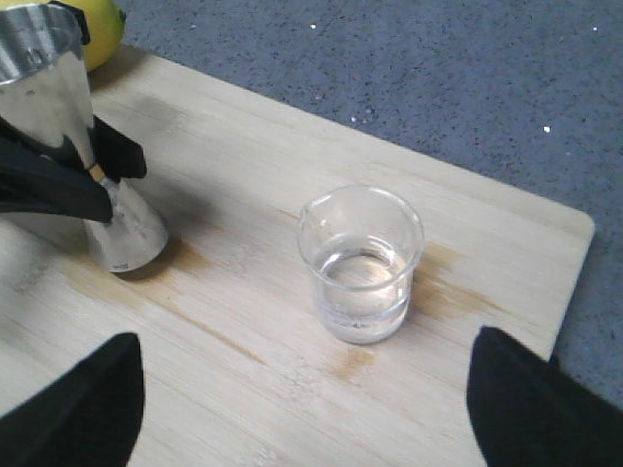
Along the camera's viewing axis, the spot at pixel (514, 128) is 0.336 meters out.
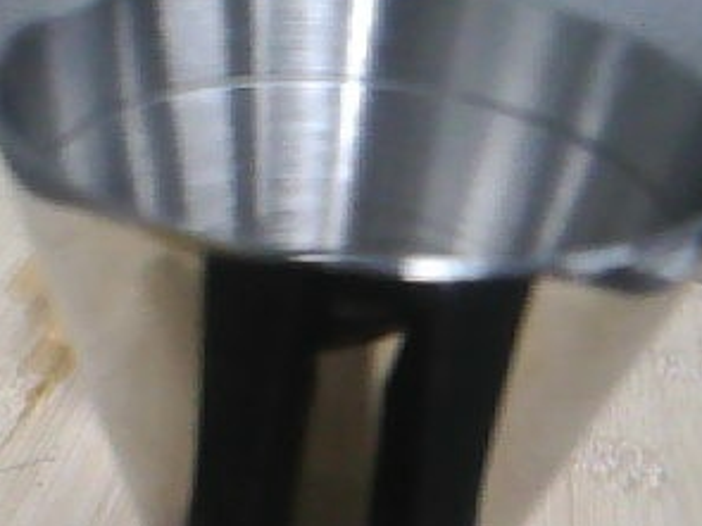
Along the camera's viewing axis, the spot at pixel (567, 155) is 0.089 meters out.
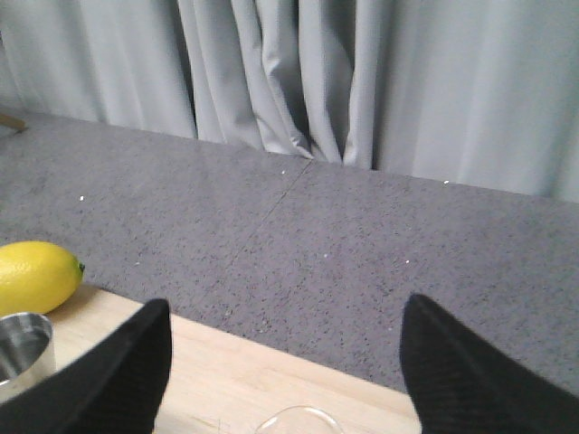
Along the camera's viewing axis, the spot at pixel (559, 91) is 0.476 meters out.
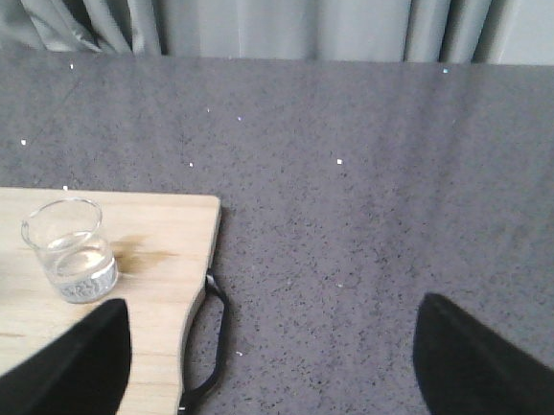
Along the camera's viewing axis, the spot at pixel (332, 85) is 0.612 meters out.
